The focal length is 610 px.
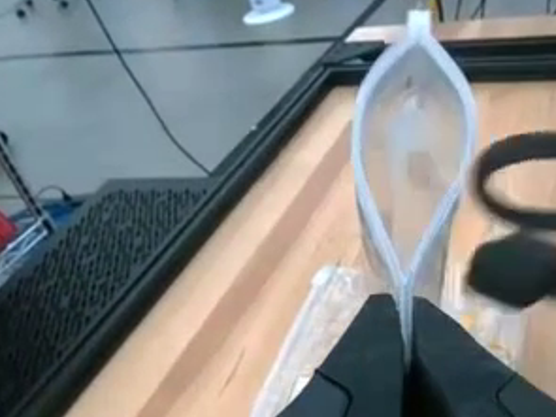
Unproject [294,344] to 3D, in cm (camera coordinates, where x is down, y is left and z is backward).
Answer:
(9.0, -1.2, -40.6)

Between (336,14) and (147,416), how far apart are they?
3.320m

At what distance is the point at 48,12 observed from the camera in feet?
16.080

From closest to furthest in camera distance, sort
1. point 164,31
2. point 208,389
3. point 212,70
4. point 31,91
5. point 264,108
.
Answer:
1. point 208,389
2. point 264,108
3. point 212,70
4. point 31,91
5. point 164,31

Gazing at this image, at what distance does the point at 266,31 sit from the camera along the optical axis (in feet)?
11.394

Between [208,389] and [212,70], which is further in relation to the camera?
[212,70]

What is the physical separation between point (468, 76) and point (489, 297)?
417 millimetres

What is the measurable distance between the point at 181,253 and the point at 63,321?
0.302 m

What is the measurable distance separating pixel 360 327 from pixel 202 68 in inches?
128.89

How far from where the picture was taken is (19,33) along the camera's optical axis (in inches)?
181.80

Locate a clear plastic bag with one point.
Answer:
(409, 142)

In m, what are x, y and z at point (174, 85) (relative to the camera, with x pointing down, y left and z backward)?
(-0.611, 0.507, -3.147)

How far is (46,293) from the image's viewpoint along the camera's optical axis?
807mm

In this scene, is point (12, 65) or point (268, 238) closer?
point (268, 238)

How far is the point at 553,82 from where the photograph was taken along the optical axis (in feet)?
1.976

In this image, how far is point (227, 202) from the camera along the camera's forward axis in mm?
570

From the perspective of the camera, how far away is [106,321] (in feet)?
1.505

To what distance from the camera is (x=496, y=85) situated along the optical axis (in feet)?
2.057
